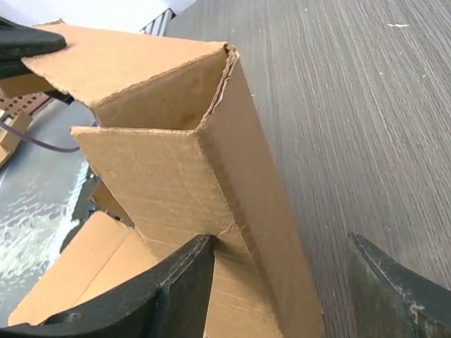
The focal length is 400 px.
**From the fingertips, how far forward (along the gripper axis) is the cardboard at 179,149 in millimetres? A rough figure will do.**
8

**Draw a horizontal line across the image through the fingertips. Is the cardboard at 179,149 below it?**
no

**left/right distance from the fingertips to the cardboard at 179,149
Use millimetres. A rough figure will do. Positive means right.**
-30

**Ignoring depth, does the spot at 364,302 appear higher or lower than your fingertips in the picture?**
lower

